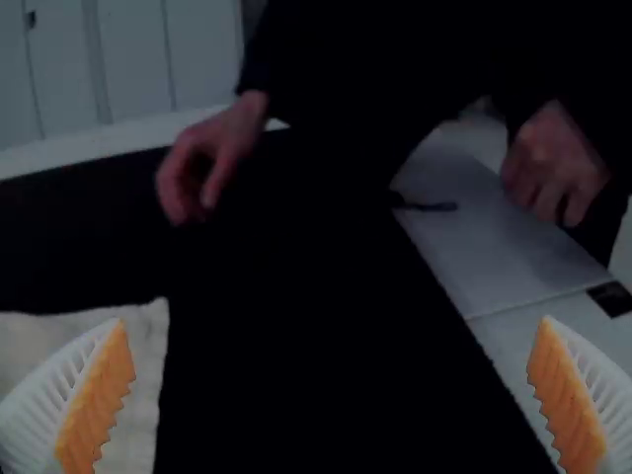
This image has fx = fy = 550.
Input: How far is the spot at pixel [47, 165] from where the picture was taken? (Unit: mm) A rough figure will do. Return JSON.
Output: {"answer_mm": 868}
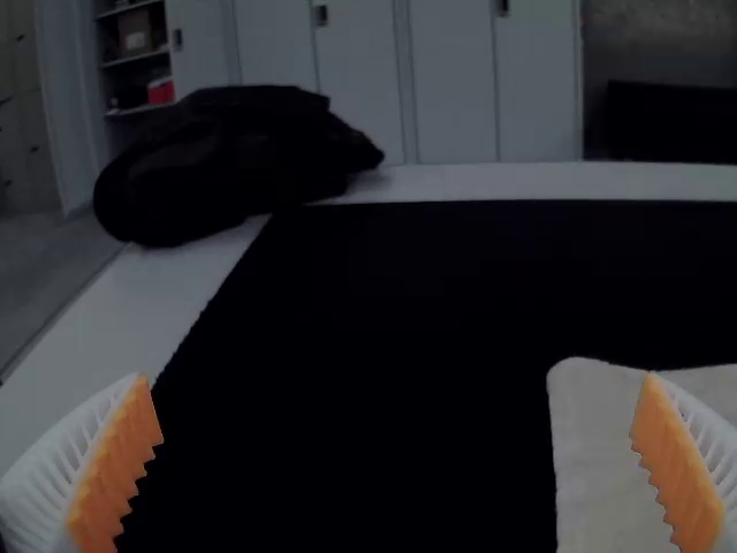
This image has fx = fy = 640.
Input: How far is the spot at pixel [190, 33] from where the picture was taken? (Unit: mm) A rough figure will do. Return JSON.
Output: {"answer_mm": 3134}
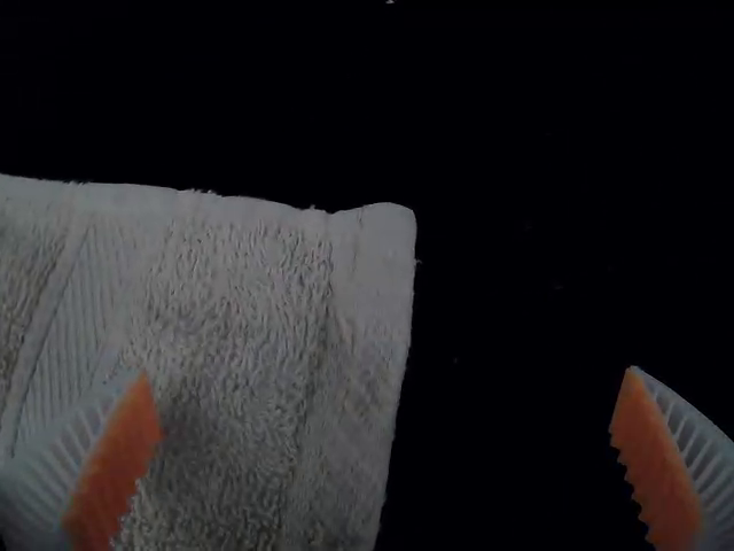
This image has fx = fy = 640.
Input: How far is the spot at pixel [399, 305] from where the picture was taken? (Unit: mm) A rough figure will do. Return JSON.
Output: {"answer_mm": 138}
